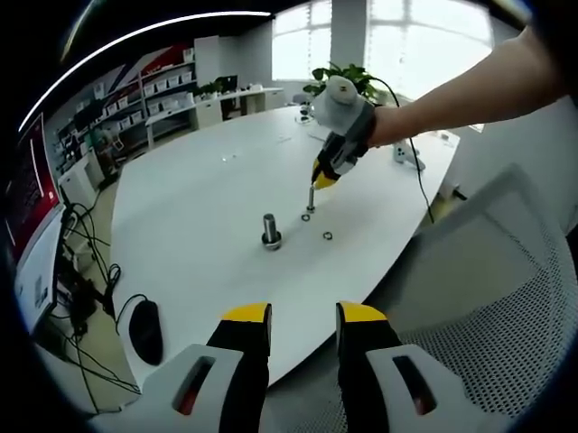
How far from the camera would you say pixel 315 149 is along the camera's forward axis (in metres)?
0.661

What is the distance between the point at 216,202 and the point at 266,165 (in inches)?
8.24

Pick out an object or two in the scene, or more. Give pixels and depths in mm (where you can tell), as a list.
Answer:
- black computer mouse [145,330]
- table [190,207]: 422 mm
- dark ring [327,236]

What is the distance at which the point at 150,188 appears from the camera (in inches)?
19.75

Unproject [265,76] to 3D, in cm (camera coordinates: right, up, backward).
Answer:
(-85.6, 347.2, -361.3)

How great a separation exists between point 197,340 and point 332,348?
0.645ft

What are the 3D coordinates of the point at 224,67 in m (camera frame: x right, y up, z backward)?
(-2.140, 4.296, -3.779)

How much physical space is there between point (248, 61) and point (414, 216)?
5566 mm

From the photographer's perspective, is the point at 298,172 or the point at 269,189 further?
the point at 298,172

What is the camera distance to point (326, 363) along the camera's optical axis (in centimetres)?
20.2

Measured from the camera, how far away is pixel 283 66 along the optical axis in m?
3.171

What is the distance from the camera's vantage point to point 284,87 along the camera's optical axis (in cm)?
344.9

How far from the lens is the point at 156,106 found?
129.79 inches

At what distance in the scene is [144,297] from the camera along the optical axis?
0.798 ft

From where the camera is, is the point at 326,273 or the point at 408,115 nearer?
the point at 408,115

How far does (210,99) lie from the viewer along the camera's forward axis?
2.514 m

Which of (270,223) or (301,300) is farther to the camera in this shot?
(270,223)

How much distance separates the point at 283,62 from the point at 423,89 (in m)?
2.968
